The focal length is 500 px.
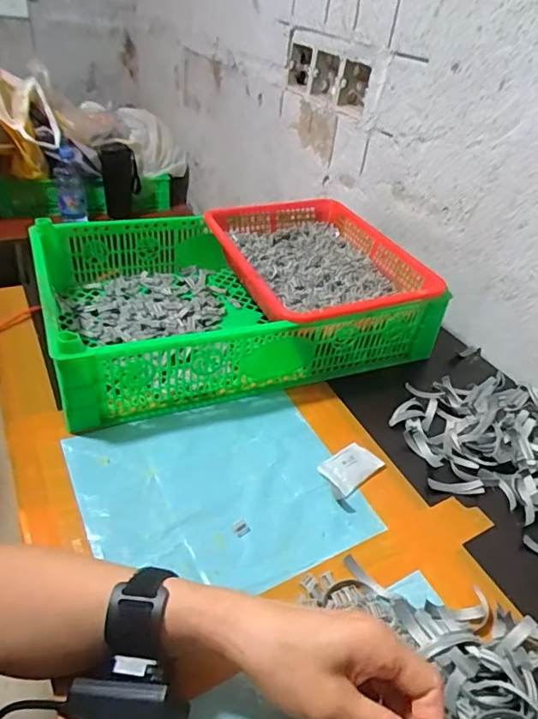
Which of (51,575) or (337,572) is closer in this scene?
(51,575)

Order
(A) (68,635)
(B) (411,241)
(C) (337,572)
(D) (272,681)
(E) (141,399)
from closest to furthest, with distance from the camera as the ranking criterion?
(D) (272,681) → (A) (68,635) → (C) (337,572) → (E) (141,399) → (B) (411,241)

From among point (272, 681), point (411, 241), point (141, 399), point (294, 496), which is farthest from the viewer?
point (411, 241)

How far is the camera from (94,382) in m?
0.475

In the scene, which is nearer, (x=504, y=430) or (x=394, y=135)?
(x=504, y=430)

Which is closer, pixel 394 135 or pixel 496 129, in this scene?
pixel 496 129

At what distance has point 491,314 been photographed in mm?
686

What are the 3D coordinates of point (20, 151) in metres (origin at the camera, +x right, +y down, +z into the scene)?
(-0.601, -0.502, 1.201)

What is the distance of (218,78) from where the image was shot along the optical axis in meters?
1.238

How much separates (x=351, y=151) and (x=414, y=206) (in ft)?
0.613

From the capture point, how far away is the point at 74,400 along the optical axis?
1.565ft

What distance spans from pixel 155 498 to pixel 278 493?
114 mm

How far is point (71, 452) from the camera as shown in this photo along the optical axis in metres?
0.480

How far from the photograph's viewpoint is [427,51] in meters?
0.679

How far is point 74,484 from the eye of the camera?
0.451 meters

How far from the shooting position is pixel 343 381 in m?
0.626

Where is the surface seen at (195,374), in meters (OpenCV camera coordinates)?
(-0.079, 0.016, 0.535)

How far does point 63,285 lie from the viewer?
0.664 meters

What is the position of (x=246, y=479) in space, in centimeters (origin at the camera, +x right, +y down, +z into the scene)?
(-2.2, 11.6, 48.1)

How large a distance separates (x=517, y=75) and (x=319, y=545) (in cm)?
56.9

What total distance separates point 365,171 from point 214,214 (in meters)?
0.298

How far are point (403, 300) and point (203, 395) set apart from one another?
255mm

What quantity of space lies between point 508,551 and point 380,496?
12.3 cm
